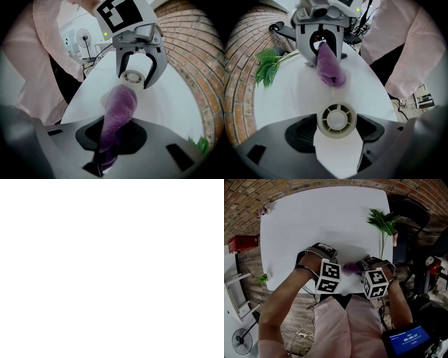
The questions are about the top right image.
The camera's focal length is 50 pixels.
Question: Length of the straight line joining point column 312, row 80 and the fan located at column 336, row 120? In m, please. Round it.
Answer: 0.12

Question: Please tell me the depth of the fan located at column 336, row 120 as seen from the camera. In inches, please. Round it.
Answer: 4

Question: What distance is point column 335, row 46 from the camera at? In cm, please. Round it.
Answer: 9

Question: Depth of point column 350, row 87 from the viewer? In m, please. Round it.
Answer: 0.14

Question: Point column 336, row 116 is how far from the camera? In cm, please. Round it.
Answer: 10

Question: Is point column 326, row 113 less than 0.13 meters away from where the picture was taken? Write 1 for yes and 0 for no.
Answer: 1

